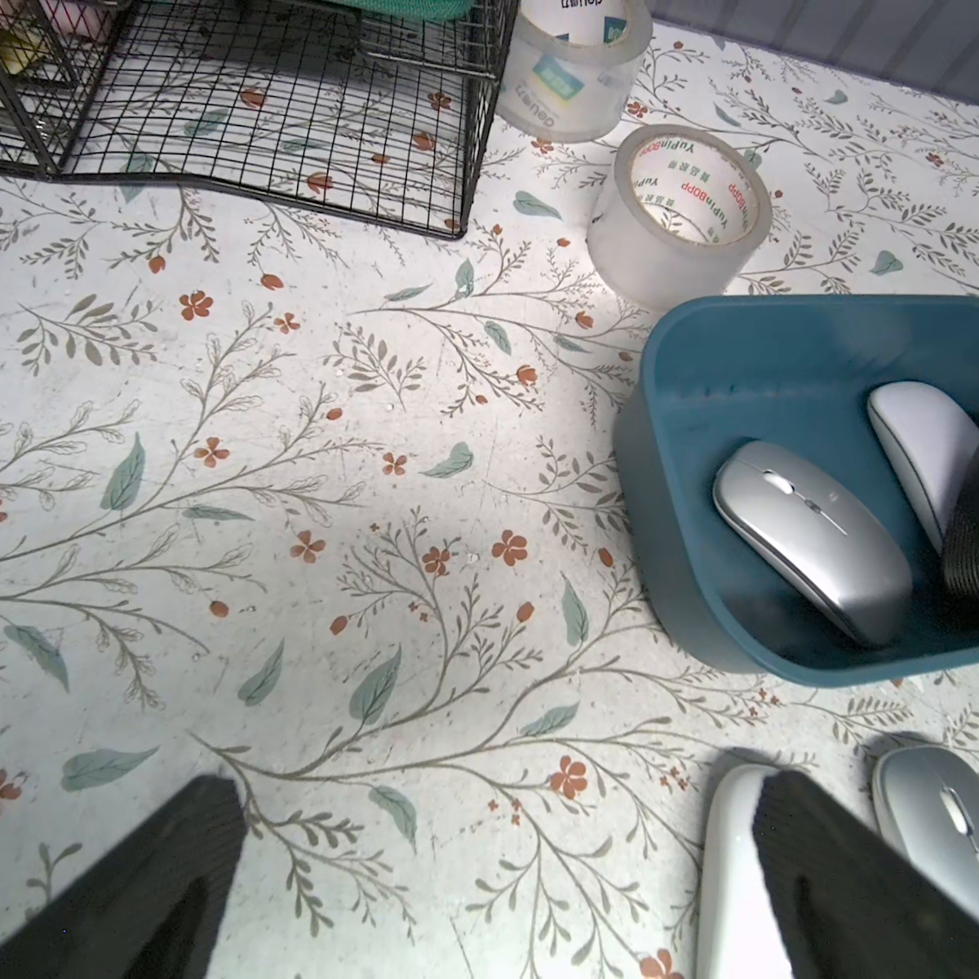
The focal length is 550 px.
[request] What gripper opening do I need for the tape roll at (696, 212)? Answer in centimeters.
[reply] 8.9 cm or so.
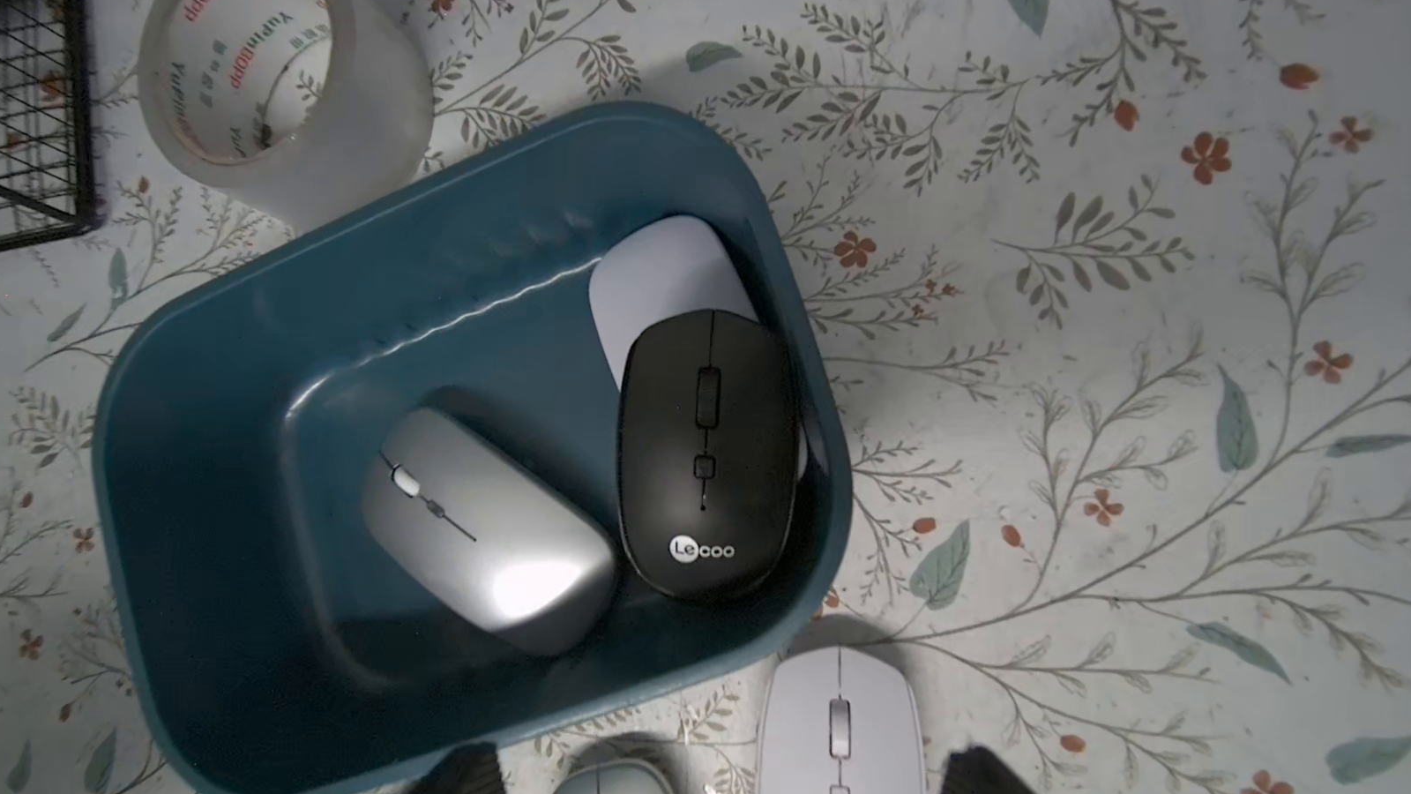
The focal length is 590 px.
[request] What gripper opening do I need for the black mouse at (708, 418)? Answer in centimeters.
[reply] 5.5 cm or so.
